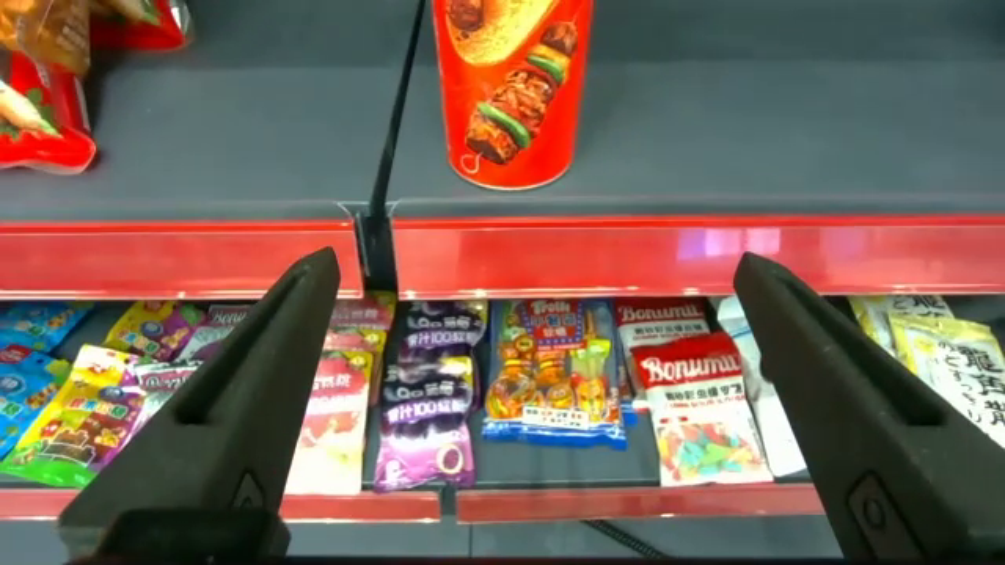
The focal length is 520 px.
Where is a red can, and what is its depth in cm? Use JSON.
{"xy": [511, 41], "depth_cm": 19.8}
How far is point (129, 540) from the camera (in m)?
0.061
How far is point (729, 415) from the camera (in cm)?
58.0
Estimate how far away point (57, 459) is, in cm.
55.9
